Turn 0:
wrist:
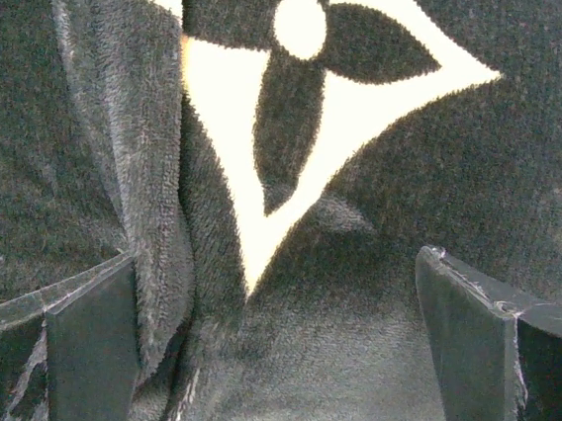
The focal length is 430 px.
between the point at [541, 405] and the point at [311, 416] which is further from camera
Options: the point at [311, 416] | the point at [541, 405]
the point at [311, 416]
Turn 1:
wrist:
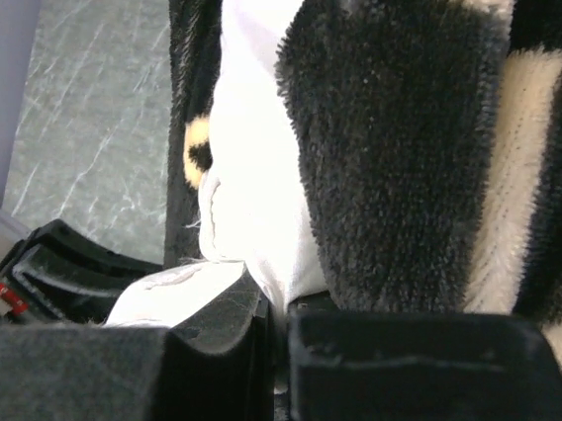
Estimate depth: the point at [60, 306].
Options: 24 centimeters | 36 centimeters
24 centimeters
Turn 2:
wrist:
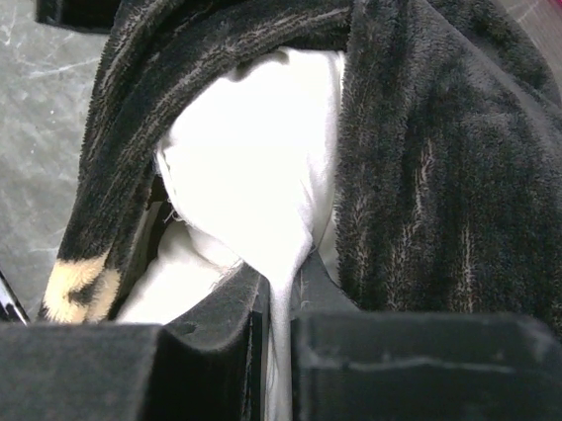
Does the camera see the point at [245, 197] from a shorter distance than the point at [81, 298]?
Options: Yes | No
Yes
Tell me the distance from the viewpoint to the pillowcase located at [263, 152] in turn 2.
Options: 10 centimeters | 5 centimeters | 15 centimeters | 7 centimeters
15 centimeters
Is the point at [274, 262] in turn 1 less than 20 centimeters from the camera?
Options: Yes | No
Yes
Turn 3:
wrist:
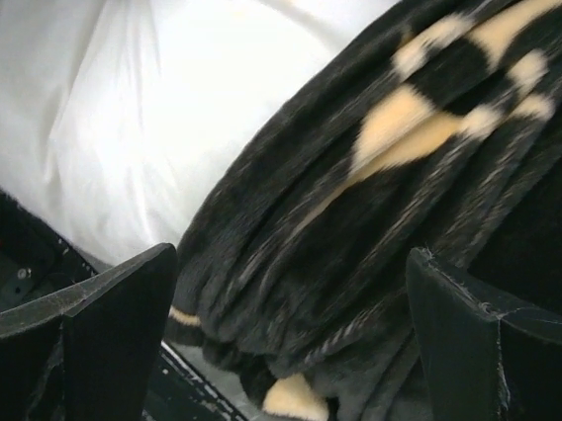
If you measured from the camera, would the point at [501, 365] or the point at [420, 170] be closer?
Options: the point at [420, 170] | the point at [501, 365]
the point at [501, 365]
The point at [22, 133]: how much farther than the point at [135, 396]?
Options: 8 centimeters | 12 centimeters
12 centimeters
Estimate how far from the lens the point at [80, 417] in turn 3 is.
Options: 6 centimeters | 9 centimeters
9 centimeters
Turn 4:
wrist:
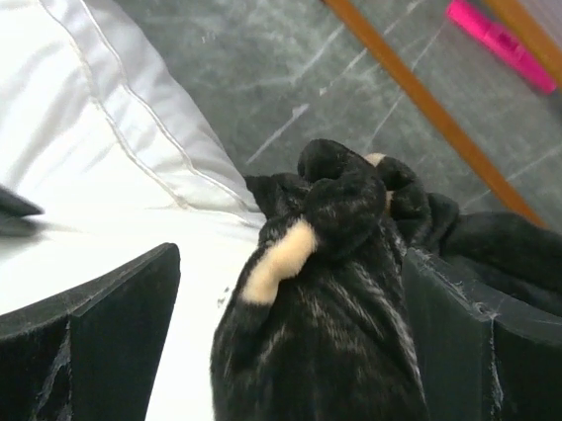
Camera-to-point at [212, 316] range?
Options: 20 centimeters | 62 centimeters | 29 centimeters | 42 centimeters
20 centimeters
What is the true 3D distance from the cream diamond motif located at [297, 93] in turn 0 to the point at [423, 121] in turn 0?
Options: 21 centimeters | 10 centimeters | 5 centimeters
5 centimeters
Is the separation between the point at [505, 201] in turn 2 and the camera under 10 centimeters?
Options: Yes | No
No
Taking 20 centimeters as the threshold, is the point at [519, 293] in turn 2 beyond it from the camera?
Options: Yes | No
No
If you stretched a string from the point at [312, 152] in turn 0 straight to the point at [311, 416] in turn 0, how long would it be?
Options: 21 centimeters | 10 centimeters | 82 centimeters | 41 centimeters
10 centimeters
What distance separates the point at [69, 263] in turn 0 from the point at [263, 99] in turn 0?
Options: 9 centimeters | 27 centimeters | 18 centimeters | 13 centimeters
9 centimeters
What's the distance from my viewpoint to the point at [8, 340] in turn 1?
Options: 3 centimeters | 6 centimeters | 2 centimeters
3 centimeters
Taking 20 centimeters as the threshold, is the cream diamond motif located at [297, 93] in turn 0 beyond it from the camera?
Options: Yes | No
No
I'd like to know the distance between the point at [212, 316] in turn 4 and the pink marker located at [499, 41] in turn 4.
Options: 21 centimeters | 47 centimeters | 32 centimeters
47 centimeters
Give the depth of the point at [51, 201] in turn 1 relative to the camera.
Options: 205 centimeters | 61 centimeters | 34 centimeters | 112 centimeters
61 centimeters
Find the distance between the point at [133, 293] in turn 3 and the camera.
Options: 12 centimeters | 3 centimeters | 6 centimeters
12 centimeters
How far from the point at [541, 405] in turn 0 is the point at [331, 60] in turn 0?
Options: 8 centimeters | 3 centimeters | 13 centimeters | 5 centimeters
13 centimeters
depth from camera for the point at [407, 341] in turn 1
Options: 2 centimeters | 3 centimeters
3 centimeters
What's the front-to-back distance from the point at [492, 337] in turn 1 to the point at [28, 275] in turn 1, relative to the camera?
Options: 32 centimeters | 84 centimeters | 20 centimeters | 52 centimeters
20 centimeters
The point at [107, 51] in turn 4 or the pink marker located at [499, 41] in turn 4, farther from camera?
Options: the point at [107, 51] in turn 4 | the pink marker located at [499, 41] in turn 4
the pink marker located at [499, 41] in turn 4
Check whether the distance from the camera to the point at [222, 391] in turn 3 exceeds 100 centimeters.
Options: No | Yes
No
